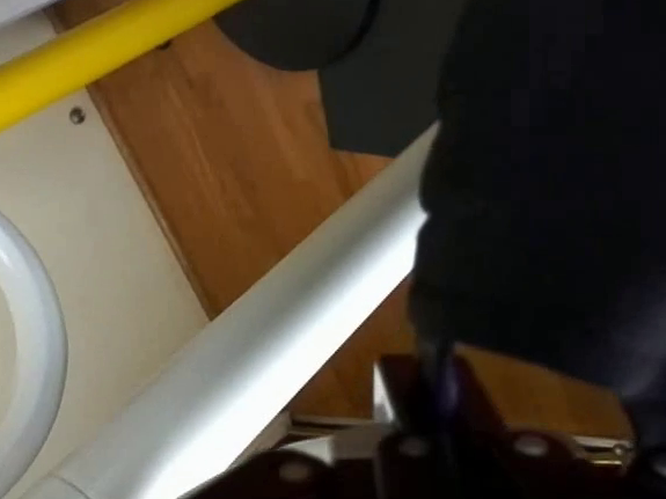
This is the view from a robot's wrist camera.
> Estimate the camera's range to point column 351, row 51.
141 centimeters
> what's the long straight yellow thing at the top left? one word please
pole
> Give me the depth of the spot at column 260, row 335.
29 centimeters
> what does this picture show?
a tilted close-up of a thick silvery-white tube and a yellow pole over a brown wood-look surface, with a curved white tube at the left, a cream panel, and a big dark shape blocking much of the right side.
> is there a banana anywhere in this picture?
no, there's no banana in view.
